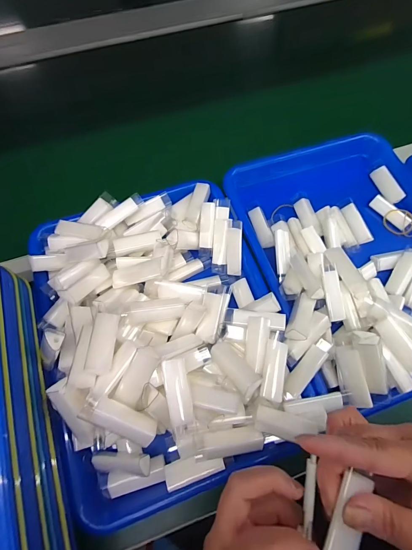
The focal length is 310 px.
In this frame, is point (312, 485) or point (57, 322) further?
point (57, 322)

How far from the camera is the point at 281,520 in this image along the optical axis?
21.1 cm

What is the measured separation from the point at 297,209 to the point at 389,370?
221mm

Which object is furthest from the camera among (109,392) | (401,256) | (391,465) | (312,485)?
(401,256)

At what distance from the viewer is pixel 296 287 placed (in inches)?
13.57

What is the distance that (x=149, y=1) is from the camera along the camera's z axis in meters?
1.331

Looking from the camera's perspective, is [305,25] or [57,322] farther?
[305,25]

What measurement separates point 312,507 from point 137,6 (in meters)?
1.774

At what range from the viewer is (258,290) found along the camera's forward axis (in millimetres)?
354

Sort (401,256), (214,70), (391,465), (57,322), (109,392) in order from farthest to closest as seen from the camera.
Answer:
(214,70) → (401,256) → (57,322) → (109,392) → (391,465)

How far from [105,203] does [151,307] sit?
148 millimetres

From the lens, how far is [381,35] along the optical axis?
1463mm

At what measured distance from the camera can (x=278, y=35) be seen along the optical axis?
1459 mm

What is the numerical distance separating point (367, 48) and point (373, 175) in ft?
5.057

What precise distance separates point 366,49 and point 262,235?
1.699 metres

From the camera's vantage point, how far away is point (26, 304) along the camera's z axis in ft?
1.031

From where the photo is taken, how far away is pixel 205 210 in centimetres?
37.2

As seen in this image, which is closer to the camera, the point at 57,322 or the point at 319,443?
the point at 319,443

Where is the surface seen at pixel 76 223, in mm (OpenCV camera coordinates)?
(-154, -61, 364)

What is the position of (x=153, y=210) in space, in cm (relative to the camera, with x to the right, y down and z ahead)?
(-6.7, -8.3, 39.5)

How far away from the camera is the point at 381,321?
0.321 m

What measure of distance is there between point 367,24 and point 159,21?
963mm

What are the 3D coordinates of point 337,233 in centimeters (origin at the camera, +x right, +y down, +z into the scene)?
(16.5, -5.2, 38.4)
